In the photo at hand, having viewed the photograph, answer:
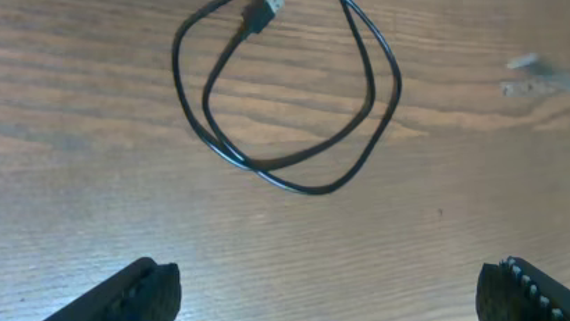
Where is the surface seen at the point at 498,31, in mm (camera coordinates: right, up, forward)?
(218, 132, 432)

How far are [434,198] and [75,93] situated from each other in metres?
0.292

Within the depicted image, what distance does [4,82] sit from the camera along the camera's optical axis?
0.275 m

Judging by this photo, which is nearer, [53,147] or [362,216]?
[53,147]

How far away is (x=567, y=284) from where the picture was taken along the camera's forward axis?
0.463 meters

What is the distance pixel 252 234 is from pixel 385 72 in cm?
17.4

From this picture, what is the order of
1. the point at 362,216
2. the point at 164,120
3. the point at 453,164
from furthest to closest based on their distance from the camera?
the point at 453,164
the point at 362,216
the point at 164,120

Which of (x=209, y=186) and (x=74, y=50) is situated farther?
(x=209, y=186)

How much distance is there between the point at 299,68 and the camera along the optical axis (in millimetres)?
347

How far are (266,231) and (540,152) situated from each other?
0.312 m

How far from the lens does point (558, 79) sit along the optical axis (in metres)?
0.467

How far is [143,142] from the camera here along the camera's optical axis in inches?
11.97

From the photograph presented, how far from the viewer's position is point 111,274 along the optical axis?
296 mm

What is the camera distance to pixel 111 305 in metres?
0.079

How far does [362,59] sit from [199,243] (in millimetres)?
193

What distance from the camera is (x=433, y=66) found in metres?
0.398

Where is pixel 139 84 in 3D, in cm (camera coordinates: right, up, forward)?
(-9.4, 5.0, 30.3)

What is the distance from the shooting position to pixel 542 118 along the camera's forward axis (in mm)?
455

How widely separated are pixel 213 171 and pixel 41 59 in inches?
4.92

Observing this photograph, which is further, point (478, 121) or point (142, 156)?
point (478, 121)

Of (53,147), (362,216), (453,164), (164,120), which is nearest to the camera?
(53,147)

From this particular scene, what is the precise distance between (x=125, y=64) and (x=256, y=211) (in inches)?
5.24

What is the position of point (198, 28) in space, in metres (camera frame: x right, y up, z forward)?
(-0.060, 0.093, 0.318)
